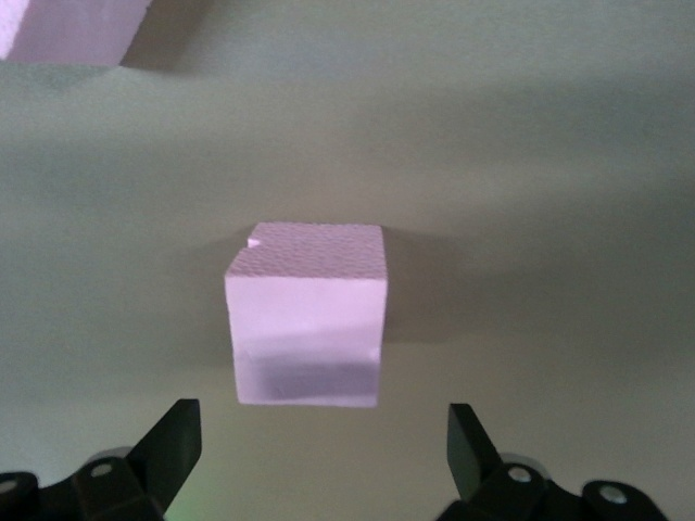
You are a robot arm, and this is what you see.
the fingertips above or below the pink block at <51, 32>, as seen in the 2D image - Below
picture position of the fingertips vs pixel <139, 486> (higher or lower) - Higher
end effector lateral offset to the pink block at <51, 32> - Left 8.1 cm
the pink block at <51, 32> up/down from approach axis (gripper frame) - Up 13.6 cm
